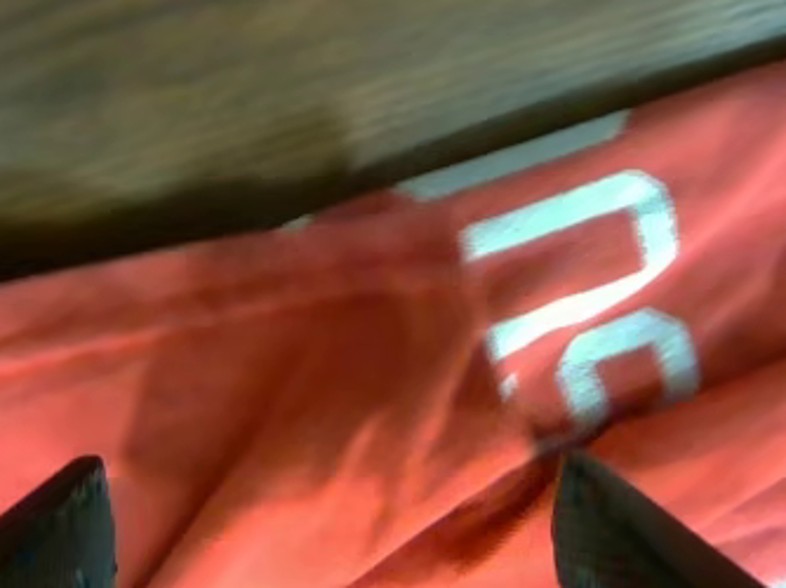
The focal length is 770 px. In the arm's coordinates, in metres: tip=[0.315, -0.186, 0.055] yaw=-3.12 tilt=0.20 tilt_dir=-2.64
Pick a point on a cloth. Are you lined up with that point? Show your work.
Cloth: at (747, 281)
Going straight down, the gripper lands at: (283, 300)
Offset right in the image ≈ 0.100 m
Offset up in the image ≈ -0.003 m
Image right, in the arm's axes = (cos(yaw), sin(yaw)) = (cos(-3.12), sin(-3.12)) = (-1.000, -0.022)
Image up, in the arm's axes = (-sin(yaw), cos(yaw)) = (0.022, -1.000)
Move = offset right * image right + offset up * image up = 0.100 * (-1.000, -0.022) + (-0.003) * (0.022, -1.000) = (-0.100, 0.001) m
New position = tip + move = (0.315, -0.186) + (-0.100, 0.001) = (0.215, -0.185) m
Length of the move = sqrt((-0.100)^2 + 0.001^2) = 0.100 m
Lined up (within 0.02 m)? 0.100 >= 0.02, so no
